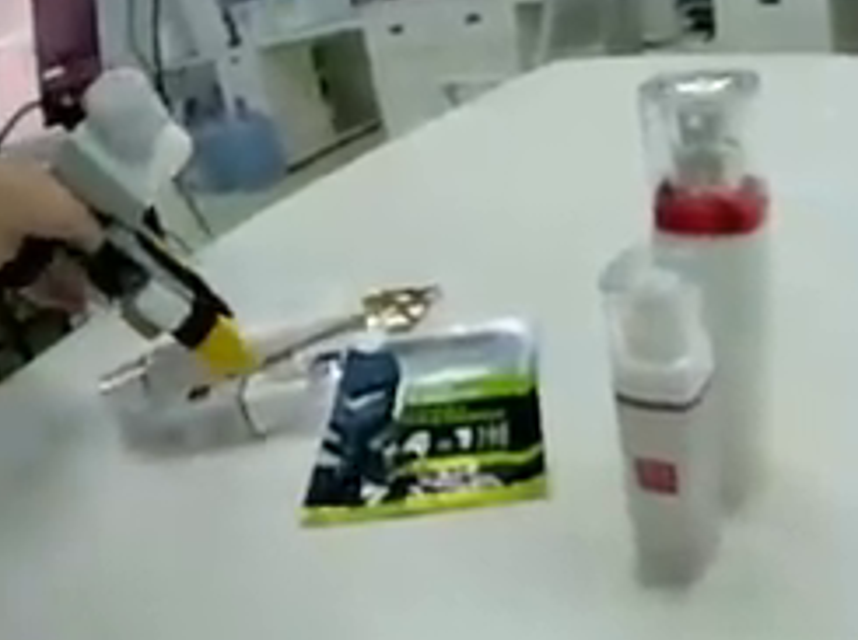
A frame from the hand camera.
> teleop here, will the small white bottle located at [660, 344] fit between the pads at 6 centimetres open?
Yep
